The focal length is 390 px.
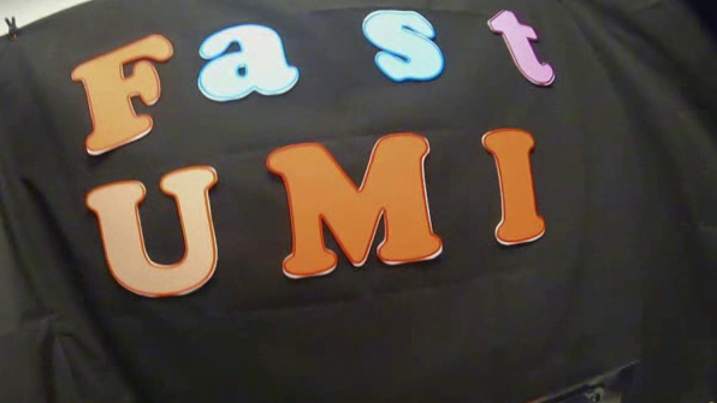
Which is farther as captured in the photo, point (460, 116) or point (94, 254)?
point (460, 116)

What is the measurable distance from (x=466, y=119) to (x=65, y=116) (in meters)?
1.01

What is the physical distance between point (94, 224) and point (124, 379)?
0.48 meters

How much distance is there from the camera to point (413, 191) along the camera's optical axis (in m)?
0.91

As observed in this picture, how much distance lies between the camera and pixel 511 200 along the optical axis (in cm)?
97.4

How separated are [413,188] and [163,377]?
0.81m

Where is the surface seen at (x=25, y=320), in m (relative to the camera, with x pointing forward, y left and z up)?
(0.586, 0.724, -0.296)

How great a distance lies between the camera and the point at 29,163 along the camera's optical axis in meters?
0.70

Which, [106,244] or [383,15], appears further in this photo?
[383,15]

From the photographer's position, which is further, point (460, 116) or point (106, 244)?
point (460, 116)

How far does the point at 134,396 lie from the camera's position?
772 millimetres

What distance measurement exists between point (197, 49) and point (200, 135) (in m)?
0.27

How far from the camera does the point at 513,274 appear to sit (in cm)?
96.4

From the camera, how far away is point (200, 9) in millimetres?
854

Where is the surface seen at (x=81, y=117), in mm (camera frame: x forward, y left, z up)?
(745, 637, 267)

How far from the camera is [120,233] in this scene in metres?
0.75

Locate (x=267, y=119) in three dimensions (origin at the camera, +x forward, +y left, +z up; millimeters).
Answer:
(852, 194, 216)

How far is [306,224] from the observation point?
846mm

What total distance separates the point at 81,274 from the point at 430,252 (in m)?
0.84

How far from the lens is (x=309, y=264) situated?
84.3cm

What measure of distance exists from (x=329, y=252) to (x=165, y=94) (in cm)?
56.7
